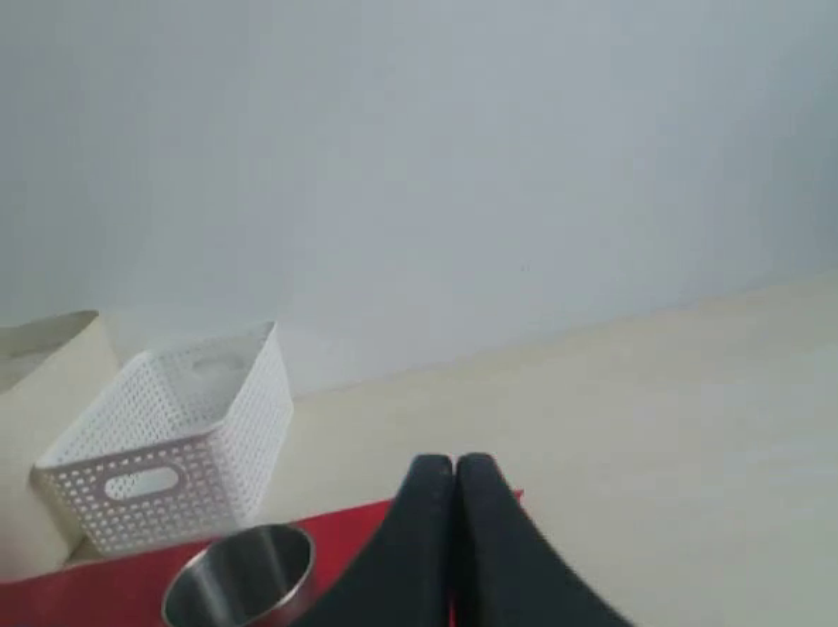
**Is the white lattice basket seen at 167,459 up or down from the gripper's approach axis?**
down

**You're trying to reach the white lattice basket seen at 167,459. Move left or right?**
left

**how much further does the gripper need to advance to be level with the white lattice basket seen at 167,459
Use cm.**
33.8 cm

